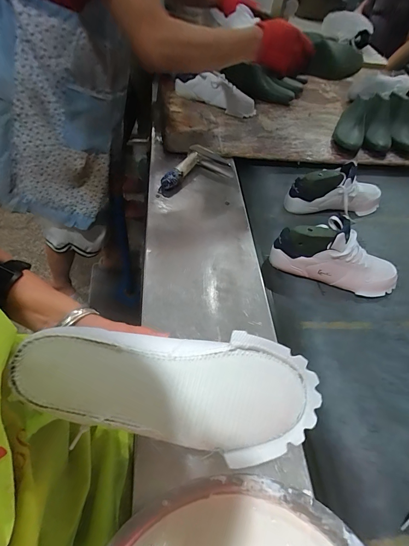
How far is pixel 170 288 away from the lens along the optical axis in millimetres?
622

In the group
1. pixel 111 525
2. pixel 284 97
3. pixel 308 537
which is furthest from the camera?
pixel 284 97

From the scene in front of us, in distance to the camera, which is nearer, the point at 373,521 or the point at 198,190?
the point at 373,521

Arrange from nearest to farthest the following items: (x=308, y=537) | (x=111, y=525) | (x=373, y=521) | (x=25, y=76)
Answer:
(x=308, y=537) < (x=111, y=525) < (x=373, y=521) < (x=25, y=76)

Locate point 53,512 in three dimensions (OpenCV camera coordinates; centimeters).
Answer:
(-16.2, 25.6, 33.2)

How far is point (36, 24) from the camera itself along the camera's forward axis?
2.050 feet

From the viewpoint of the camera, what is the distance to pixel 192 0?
0.890m

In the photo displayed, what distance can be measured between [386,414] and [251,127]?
34.76 inches

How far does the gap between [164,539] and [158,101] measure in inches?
45.09

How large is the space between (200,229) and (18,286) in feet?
1.498

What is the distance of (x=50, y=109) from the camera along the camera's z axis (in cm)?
73.6

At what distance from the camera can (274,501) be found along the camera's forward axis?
1.127 ft

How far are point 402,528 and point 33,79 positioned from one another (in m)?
1.062

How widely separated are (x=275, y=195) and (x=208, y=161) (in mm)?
210

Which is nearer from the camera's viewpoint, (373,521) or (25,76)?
(373,521)

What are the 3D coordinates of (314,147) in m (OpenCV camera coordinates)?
(0.355, -0.405, 1.001)

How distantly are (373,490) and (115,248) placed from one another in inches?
48.50

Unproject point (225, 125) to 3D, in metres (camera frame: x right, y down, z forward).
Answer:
(0.069, -0.488, 1.024)

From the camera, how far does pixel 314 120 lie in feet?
3.593

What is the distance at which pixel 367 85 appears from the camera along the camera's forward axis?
113.2 centimetres

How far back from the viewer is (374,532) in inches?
16.88

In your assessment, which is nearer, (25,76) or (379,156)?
(25,76)

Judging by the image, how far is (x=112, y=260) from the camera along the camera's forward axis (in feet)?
4.710
